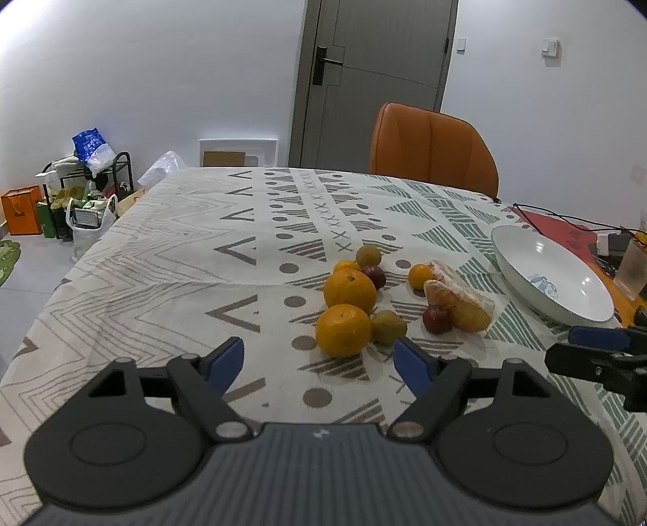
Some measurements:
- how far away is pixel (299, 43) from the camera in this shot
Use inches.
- Roughly 50.9 in from the viewpoint.
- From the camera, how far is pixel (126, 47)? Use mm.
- Close to 1077 mm.
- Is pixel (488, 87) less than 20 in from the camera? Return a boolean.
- False
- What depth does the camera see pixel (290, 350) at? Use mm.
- 209 mm.
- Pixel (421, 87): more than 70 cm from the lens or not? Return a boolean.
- True
